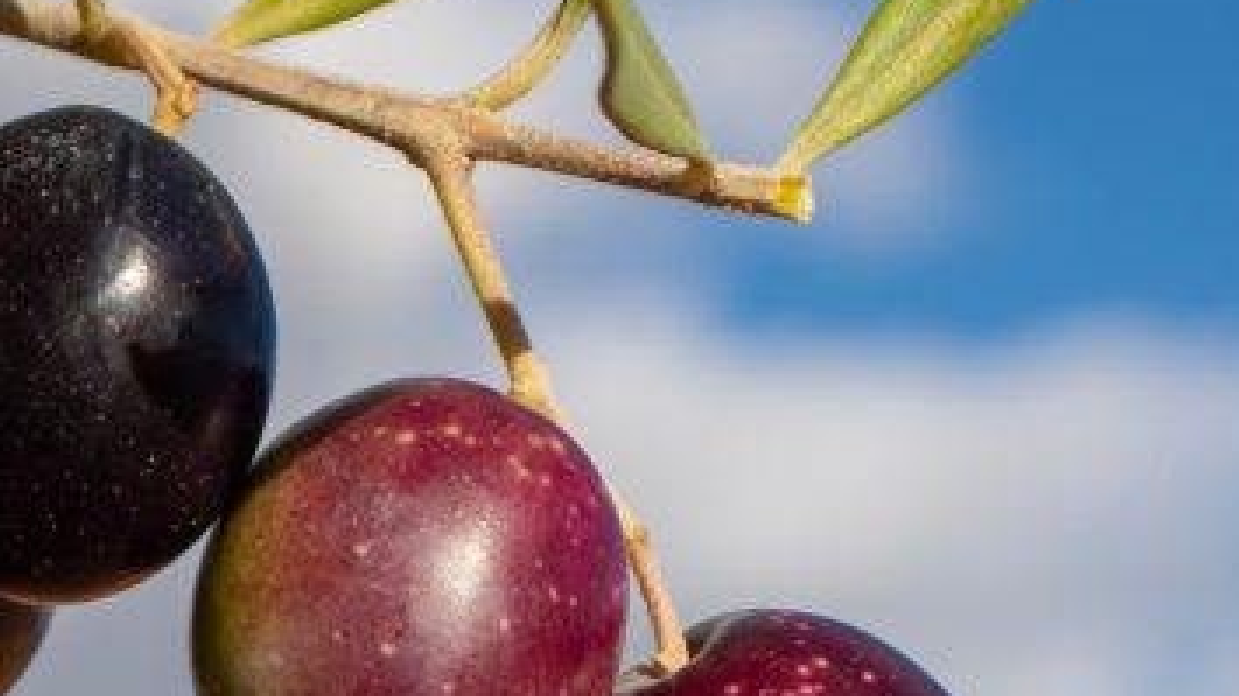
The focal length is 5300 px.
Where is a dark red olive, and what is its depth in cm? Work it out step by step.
Position in the image: (68, 354)
Endpoints: (47, 603), (89, 110)
Apparent size = √((89 − 47)² + (603 − 110)²) = 495 px
True size ≈ 2.2 cm
Depth = focal length × true size / apparent size = 5300 × 2.2 / 495 = 23.6 cm
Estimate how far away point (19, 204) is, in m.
0.230
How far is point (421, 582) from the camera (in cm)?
23.3
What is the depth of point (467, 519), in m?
0.234
